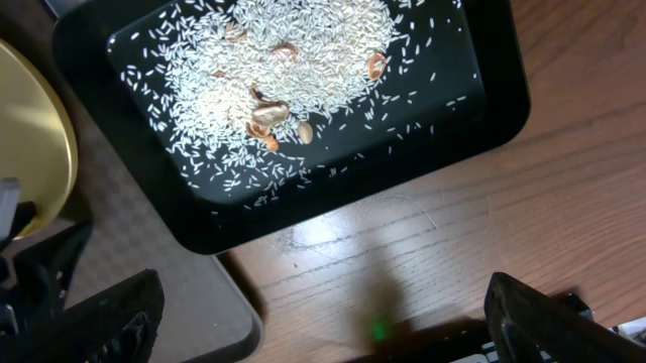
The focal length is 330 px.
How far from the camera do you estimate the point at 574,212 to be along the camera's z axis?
28.5 centimetres

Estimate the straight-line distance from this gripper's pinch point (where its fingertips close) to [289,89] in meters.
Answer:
0.184

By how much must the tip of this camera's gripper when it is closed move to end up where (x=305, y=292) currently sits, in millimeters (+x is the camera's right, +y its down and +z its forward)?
(-14, 77, 230)

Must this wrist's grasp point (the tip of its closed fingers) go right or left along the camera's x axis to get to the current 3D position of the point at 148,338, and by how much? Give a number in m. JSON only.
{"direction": "left", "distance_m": 0.047}

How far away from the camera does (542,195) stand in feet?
0.917

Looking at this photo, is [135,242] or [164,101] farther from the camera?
[135,242]

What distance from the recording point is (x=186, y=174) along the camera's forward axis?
0.277 m

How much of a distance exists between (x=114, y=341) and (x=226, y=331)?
29.4 centimetres

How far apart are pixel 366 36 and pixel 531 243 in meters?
0.236

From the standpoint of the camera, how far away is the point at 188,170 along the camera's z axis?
0.275m

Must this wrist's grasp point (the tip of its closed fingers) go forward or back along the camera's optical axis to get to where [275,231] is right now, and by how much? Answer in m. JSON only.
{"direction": "forward", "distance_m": 0.162}

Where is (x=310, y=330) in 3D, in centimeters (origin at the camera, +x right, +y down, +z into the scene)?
(-1.0, 15.8, 34.3)

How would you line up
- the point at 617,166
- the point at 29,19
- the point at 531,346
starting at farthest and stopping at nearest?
the point at 617,166 > the point at 29,19 > the point at 531,346

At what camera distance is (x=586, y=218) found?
28.7 cm

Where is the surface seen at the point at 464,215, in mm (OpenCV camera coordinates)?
(128, 31, 288)

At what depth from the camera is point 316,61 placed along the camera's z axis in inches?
9.36

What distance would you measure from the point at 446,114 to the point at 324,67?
0.101 meters

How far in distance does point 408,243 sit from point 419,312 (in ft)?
0.277

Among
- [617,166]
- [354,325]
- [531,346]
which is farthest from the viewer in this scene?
[354,325]

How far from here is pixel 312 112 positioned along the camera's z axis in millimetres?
252

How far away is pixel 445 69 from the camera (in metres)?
0.240

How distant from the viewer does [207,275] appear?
31.4cm

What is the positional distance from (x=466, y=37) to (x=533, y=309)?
0.212 metres

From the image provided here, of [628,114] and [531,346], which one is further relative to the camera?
[628,114]

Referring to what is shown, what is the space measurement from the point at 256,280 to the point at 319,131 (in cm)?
16.2

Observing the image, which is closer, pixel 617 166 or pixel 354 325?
pixel 617 166

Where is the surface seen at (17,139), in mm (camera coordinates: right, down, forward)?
(-245, -33, 263)
